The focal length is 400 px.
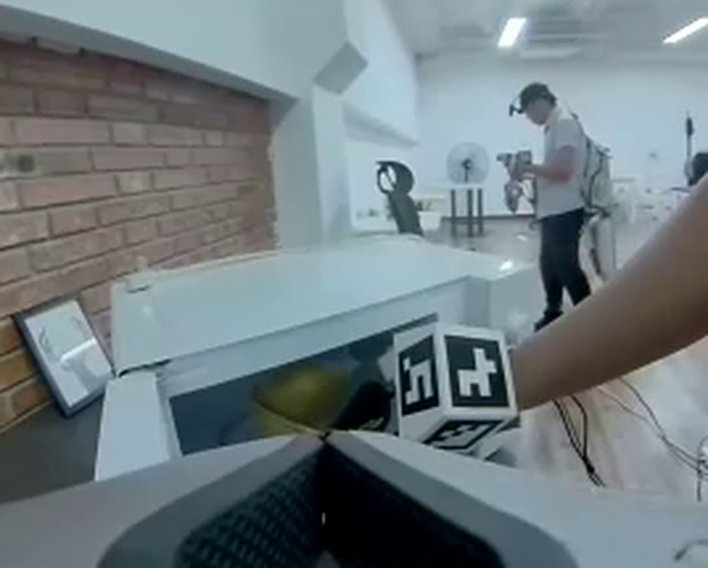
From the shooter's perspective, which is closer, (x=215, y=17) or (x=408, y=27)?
(x=215, y=17)

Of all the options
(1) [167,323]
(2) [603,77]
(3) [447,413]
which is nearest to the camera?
(3) [447,413]

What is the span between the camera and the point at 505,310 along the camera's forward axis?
43.6 centimetres

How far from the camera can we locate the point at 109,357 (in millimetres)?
723

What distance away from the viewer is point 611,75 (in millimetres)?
4161

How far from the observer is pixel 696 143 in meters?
4.026

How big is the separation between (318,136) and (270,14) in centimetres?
50.2

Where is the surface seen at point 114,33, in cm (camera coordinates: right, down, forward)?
(-43.2, -44.6, 55.8)

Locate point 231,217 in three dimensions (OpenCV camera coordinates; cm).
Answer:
(-40.2, -21.2, 124.9)

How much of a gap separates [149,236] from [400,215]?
1140mm

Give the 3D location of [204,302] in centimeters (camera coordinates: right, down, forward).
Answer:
(-15.4, 2.1, 39.7)

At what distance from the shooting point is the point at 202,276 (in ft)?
1.614

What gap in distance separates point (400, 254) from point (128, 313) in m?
0.351

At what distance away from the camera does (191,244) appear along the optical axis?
3.477ft

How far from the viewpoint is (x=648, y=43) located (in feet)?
12.699

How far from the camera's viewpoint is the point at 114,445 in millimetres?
186

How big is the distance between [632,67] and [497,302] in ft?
18.534

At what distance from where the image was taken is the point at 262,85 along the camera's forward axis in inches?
45.42

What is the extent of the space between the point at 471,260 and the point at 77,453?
64.2 centimetres

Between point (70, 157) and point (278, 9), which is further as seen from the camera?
point (278, 9)

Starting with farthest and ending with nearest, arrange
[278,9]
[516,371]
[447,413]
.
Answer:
1. [278,9]
2. [516,371]
3. [447,413]

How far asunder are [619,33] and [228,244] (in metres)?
5.514
